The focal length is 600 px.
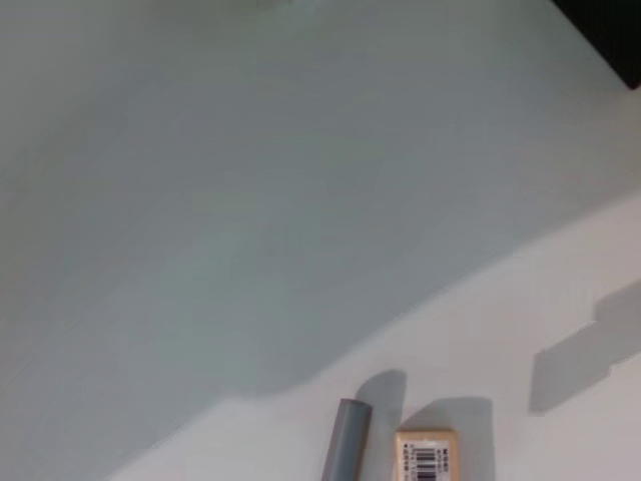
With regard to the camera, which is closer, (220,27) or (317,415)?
(317,415)

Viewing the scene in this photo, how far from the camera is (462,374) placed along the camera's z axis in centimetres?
23.2

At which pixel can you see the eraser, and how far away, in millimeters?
(427, 456), 218 millimeters

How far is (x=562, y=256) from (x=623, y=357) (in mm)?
43

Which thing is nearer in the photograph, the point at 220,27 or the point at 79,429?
the point at 79,429

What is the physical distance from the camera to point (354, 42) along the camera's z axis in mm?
261

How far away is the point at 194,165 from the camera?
0.255 metres

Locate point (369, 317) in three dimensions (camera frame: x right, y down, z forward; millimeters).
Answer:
(16, 30, 239)

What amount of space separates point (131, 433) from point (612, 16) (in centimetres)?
24.2

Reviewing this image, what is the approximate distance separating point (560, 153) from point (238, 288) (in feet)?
0.459

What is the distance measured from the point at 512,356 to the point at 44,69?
0.230 m

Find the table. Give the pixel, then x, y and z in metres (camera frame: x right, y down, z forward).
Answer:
(251,201), at (-0.031, -0.017, 0.250)

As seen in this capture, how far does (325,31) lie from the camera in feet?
0.862

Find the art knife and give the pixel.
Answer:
[346, 442]

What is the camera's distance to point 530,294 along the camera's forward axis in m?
0.236

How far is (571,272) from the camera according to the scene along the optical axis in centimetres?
23.7

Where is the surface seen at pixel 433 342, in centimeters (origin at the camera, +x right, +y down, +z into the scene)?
(4.1, 3.9, 23.5)

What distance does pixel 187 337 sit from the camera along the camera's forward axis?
0.793 feet

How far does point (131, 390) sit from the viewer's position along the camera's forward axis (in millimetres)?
239
